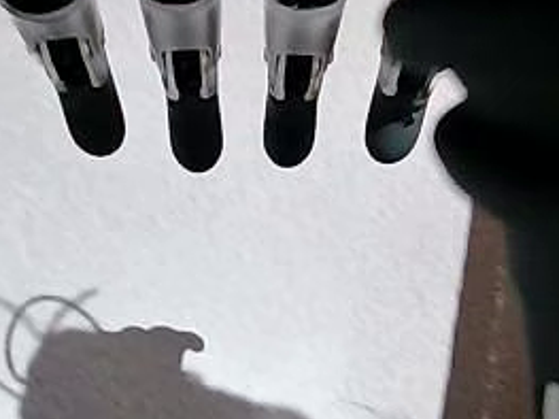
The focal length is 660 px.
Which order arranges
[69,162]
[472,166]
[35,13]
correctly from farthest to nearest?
[69,162], [35,13], [472,166]

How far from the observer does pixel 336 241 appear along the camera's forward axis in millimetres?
604

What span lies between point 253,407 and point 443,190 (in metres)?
0.267

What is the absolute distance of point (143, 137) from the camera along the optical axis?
1.969ft

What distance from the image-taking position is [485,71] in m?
0.067

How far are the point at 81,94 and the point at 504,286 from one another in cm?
54.0

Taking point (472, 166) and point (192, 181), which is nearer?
point (472, 166)

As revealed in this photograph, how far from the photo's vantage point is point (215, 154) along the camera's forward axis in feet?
0.641

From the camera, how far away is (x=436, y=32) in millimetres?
69

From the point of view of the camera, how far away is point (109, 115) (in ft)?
0.527

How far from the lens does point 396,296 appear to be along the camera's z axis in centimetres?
59.7

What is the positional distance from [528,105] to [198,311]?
0.505m

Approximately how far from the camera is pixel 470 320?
0.604 m

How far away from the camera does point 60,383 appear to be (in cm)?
50.7

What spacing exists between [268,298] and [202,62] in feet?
1.364

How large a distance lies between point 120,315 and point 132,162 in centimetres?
13.7

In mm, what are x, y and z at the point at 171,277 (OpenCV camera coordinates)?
(-92, 57, 559)

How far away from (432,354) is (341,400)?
9.3 centimetres

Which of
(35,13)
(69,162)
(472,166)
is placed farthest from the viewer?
(69,162)

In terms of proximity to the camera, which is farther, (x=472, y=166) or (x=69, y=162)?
(x=69, y=162)

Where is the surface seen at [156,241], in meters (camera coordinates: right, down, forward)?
(-0.106, 0.027, 0.568)

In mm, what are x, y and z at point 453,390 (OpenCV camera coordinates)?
(151, 157, 577)
